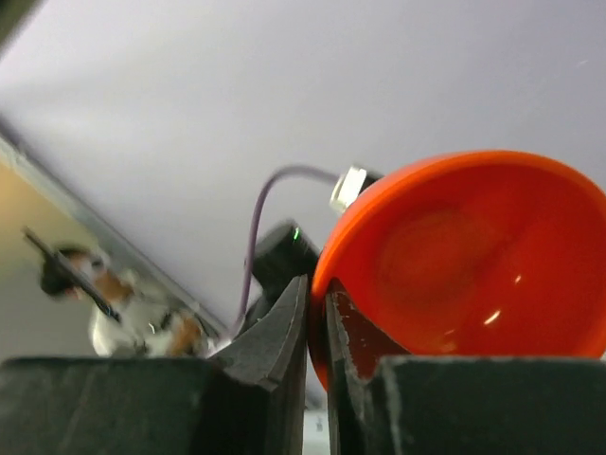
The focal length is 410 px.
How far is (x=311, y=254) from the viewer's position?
44.1 cm

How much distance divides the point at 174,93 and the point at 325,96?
0.264 metres

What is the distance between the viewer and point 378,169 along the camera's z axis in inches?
29.24

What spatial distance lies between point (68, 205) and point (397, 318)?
820mm

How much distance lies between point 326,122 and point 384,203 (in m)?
0.623

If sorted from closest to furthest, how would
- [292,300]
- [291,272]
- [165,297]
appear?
[292,300] < [291,272] < [165,297]

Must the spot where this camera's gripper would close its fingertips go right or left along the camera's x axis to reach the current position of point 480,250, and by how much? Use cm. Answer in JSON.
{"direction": "right", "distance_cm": 7.0}

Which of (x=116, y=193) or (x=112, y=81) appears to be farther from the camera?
(x=116, y=193)

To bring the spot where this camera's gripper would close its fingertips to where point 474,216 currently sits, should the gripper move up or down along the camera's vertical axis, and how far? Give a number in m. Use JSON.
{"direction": "up", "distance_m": 0.024}

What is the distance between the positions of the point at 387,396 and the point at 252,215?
781 mm

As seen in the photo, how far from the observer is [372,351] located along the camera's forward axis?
80 millimetres

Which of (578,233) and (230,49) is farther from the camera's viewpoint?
(230,49)

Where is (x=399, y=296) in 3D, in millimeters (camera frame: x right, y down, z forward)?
(42, 30, 177)

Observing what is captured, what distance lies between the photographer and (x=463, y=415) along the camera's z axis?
0.030m

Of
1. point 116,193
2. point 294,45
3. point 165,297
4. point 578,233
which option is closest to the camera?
point 578,233

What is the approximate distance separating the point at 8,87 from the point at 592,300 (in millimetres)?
922

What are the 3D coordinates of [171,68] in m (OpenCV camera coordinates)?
(-0.224, -0.272, 0.710)

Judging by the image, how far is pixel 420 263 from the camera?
17.3 centimetres

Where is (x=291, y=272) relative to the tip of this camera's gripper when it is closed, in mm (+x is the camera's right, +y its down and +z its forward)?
(-17, 27, 278)

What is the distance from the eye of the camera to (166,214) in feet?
2.687

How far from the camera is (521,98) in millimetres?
677

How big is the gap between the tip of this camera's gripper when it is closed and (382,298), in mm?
40

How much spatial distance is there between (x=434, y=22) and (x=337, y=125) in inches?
8.76

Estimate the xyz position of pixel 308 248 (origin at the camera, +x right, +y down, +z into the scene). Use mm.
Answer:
(6, 23, 440)

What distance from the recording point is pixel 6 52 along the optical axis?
72.4 cm

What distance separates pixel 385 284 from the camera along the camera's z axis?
175mm

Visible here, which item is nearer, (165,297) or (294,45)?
(294,45)
